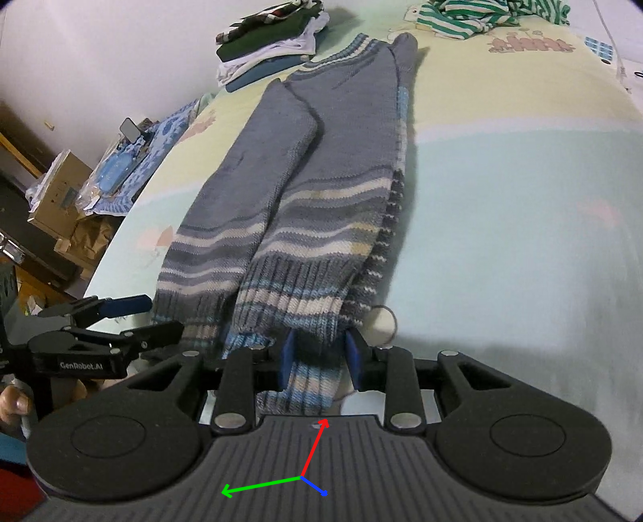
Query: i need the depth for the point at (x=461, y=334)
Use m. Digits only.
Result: 0.144
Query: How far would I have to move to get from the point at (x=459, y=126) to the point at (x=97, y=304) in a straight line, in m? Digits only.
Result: 0.376
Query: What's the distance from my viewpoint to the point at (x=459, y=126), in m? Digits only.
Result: 0.221
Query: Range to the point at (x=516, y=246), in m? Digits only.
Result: 0.151
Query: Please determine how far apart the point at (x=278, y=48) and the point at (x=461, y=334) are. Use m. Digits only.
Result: 0.586
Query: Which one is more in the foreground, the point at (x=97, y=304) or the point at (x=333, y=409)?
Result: point at (x=333, y=409)
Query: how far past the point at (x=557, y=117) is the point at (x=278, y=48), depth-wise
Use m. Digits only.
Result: 0.297
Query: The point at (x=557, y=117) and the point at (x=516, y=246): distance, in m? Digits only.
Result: 0.148
